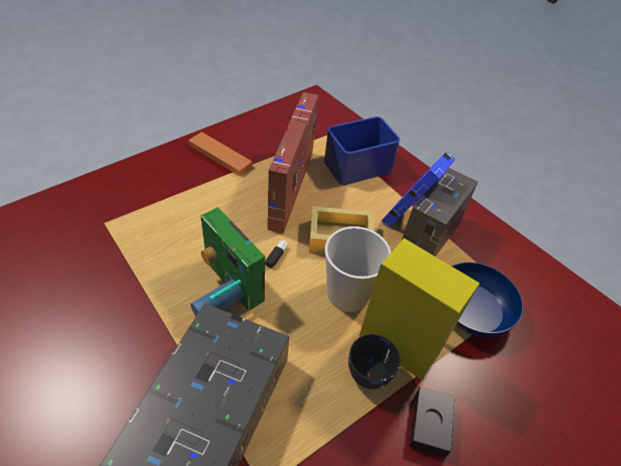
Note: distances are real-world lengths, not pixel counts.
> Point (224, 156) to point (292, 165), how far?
19.8 cm.
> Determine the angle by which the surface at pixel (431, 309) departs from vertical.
0°.
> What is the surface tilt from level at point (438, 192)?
0°.
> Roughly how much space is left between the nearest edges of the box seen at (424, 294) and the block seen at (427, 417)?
1.8 cm.
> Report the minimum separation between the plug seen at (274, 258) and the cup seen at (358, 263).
8.1 cm.
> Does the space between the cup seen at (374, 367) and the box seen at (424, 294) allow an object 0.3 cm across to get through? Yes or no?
Yes.
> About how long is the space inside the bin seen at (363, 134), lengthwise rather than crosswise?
10.1 cm.
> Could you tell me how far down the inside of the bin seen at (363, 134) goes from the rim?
6.7 cm.
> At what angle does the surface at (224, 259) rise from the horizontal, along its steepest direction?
90°.
